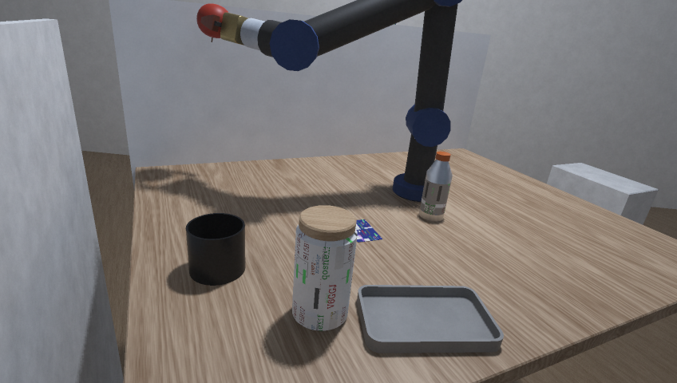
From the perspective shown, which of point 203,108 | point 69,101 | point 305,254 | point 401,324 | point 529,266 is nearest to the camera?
point 305,254

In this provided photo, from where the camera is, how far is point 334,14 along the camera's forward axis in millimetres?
720

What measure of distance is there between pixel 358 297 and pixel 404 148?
2.796 feet

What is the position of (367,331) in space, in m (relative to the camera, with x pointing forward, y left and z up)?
(0.487, -0.037, -0.179)

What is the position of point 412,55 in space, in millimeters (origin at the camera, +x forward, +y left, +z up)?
(1194, -232, 427)

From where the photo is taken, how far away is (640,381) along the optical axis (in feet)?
5.198

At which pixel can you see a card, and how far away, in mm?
(366, 231), 768 mm

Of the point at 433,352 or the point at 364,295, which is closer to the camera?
the point at 433,352

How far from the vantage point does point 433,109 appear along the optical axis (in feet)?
2.795

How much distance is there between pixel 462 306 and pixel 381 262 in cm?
15.4

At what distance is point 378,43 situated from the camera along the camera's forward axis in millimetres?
1130

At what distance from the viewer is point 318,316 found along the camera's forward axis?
1.604 ft

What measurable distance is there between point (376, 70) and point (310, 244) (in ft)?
2.770

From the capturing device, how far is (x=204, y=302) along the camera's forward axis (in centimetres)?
53.7

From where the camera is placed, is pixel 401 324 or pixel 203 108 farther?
pixel 203 108

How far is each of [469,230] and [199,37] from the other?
30.74 inches

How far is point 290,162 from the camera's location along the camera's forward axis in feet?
3.677

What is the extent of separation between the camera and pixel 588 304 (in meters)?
0.611

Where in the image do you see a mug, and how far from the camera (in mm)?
(215, 253), 553 mm

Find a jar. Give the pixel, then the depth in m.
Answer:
[323,266], 0.460 m

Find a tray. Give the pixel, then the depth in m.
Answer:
[426,320], 0.539 m
